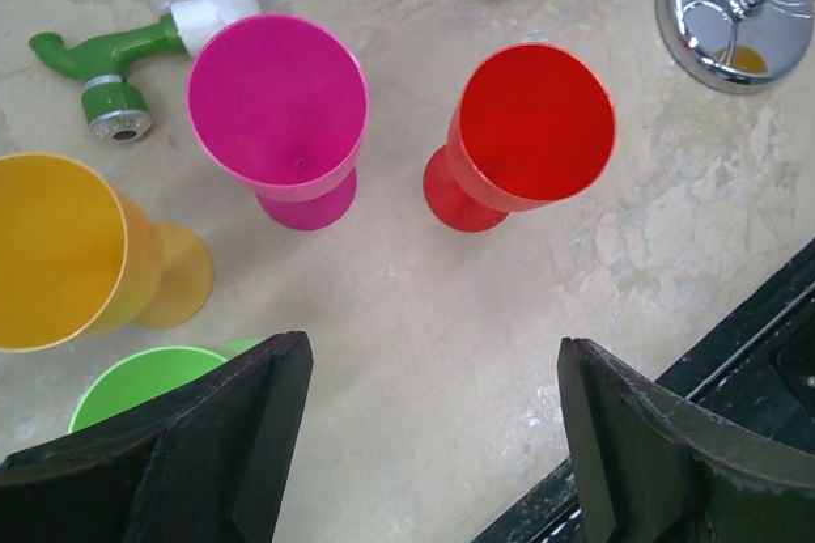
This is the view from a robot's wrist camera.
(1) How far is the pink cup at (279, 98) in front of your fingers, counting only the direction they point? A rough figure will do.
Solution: around 20 centimeters
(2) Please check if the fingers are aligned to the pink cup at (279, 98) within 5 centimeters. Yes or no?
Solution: no
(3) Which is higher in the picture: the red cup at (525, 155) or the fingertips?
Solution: the red cup at (525, 155)
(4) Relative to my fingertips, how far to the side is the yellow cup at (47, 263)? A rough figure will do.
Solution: left by 22 centimeters
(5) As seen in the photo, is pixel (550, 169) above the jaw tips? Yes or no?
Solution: yes
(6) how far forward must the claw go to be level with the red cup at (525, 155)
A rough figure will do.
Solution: around 21 centimeters
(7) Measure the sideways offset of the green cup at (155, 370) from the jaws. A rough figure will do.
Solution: left by 13 centimeters
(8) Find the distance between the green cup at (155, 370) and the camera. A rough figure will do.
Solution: around 26 centimeters
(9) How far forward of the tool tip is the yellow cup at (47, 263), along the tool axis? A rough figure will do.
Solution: around 12 centimeters
